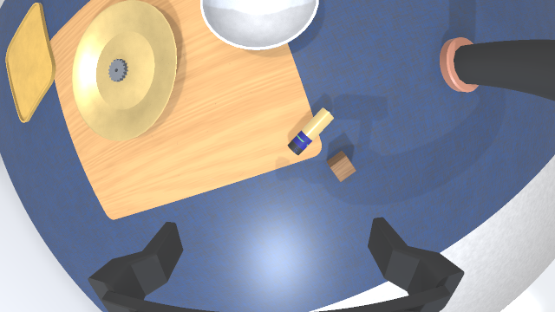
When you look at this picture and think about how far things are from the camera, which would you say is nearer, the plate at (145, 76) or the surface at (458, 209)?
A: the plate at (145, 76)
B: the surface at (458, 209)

A

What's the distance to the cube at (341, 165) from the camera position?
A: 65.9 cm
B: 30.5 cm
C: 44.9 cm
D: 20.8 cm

B

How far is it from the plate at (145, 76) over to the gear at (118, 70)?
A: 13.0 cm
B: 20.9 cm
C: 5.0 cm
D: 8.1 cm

C

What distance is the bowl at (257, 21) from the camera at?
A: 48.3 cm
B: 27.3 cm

B

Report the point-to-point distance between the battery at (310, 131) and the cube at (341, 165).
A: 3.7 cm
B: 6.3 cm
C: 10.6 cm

B

